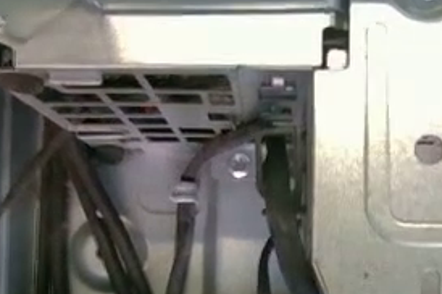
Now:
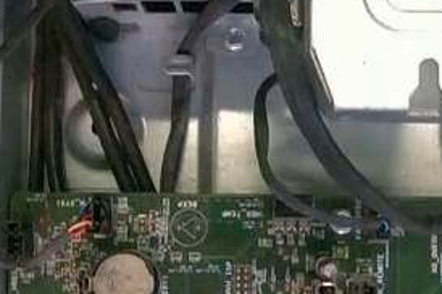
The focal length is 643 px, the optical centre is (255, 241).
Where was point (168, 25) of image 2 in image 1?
[172, 150]
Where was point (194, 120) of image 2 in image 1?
[198, 242]
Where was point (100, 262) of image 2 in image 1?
out of view
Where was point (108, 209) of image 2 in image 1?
out of view
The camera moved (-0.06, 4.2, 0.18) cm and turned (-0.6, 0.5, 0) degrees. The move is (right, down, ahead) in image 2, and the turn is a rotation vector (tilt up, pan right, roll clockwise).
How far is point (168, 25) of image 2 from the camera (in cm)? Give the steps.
In image 1: (172, 150)
Lens distortion: small
Corrected for the turn = (172, 150) rotated by (0.6, -0.5, 0) degrees = (166, 143)
Parallax in y = 143 - 25 = 118 px
Pixels from centre = 143 - 241 = -98 px
Depth = (focal length * move down - pixels from centre * move ahead) / parallax = (643 * 4.2 - (-98) * 0.18) / 118 = (2700.6 - (-17.64)) / 118 = 2718.24 / 118 = 23.0 cm
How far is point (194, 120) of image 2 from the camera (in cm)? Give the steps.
In image 1: (198, 242)
Lens distortion: small
Corrected for the turn = (198, 242) rotated by (0.6, -0.5, 0) degrees = (192, 235)
Parallax in y = 235 - 120 = 115 px
Pixels from centre = 235 - 241 = -6 px
Depth = (focal length * move down - pixels from centre * move ahead) / parallax = (643 * 4.2 - (-6) * 0.18) / 115 = (2700.6 - (-1.08)) / 115 = 2701.68 / 115 = 23.5 cm
